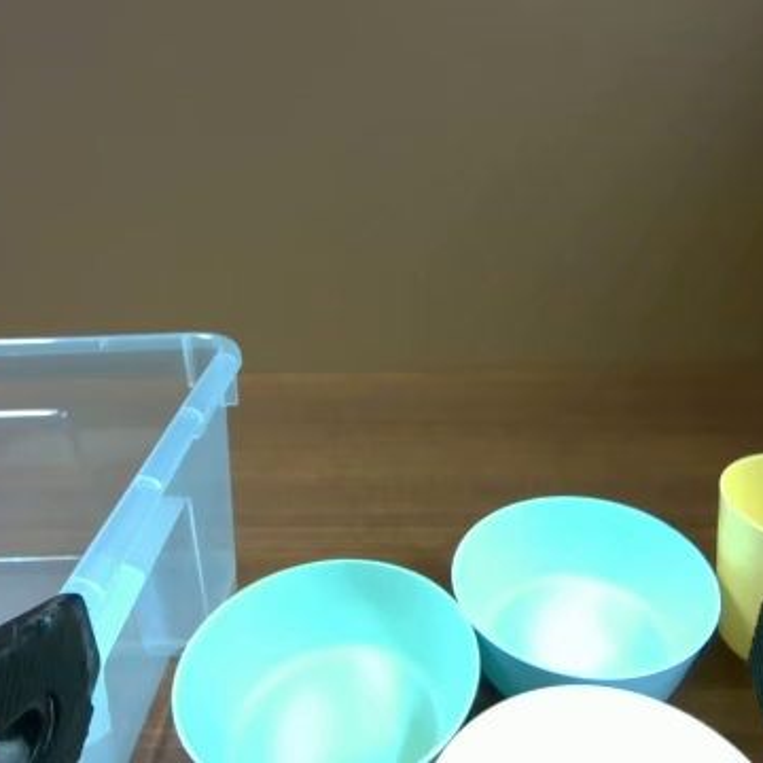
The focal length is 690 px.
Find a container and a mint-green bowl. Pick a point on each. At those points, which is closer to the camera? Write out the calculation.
Container: pixel (3, 469), depth: about 36.5 cm
Mint-green bowl: pixel (327, 677), depth: about 31.6 cm
Comparison: 31.6 < 36.5
Closer: mint-green bowl
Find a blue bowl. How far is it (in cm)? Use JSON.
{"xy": [586, 586], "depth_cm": 36.8}
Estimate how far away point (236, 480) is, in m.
0.472
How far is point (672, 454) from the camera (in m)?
0.500
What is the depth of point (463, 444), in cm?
51.5
